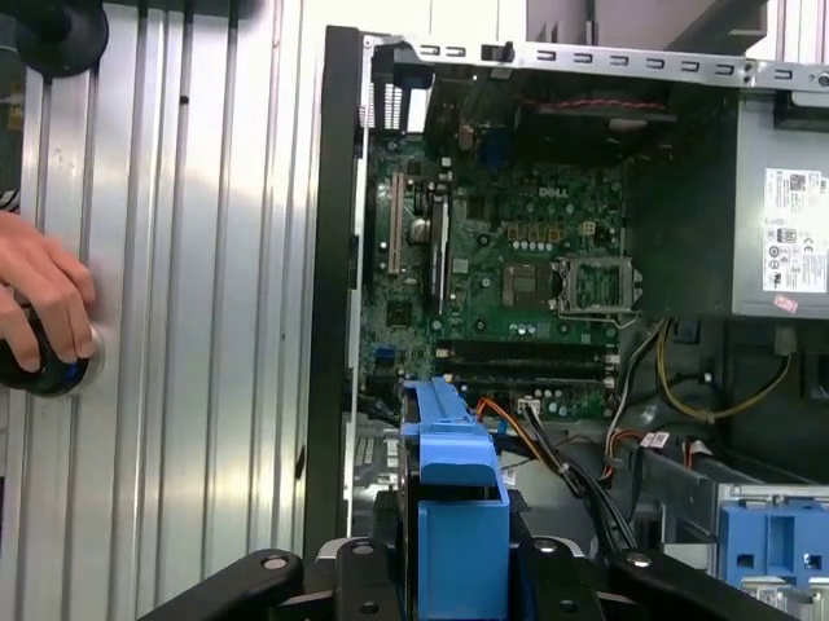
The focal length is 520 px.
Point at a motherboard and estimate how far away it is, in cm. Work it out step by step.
Position in the image: (499, 277)
Edge pixels: (478, 397), (510, 165)
Span in the image = √((510 − 478)² + (397 − 165)²) = 234 px
Physical span ≈ 20.6 cm
Distance from the camera = focal length × physical span ÷ span in the image = 520 × 20.6 ÷ 234 = 45.8 cm
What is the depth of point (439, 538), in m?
0.118
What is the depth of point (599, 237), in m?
0.457
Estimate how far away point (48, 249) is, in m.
0.422
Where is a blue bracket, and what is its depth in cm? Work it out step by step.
Position in the image: (461, 533)
Edge pixels: (418, 503), (507, 495)
Span in the image = √((507 − 418)² + (503 − 495)²) = 89 px
Physical span ≈ 2.1 cm
Distance from the camera = focal length × physical span ÷ span in the image = 520 × 2.1 ÷ 89 = 12.3 cm
